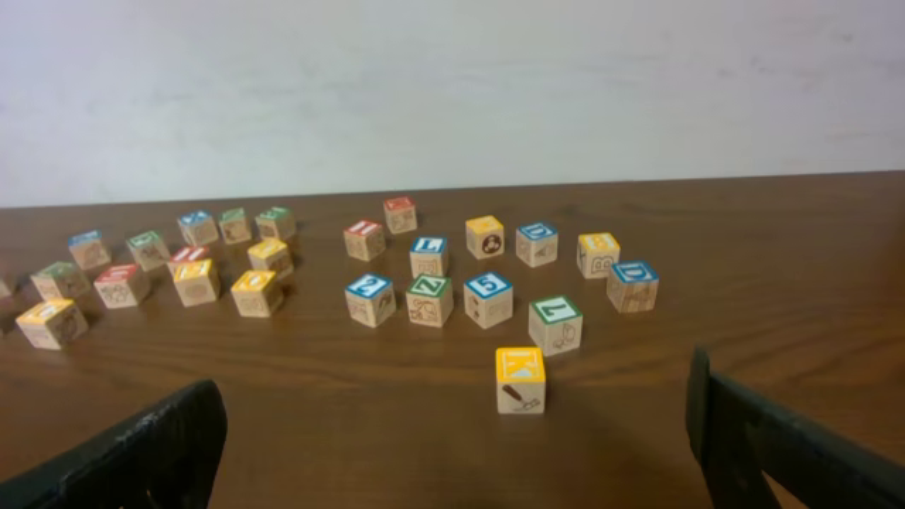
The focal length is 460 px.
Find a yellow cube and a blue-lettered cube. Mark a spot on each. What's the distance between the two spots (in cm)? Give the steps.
Yellow cube: pixel (51, 323), depth ≈ 37.8 cm
Blue-lettered cube: pixel (632, 284), depth ≈ 36.4 cm
Difference across the image ≈ 47.8 cm
Depth difference = 37.8 - 36.4 = 1.4 cm
Straight-line distance = sqrt(difference across the image^2 + depth difference^2) = sqrt(47.8^2 + 1.4^2) = 47.8 cm
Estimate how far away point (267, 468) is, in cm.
27.6
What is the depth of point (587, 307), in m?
0.388
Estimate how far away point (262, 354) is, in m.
0.366
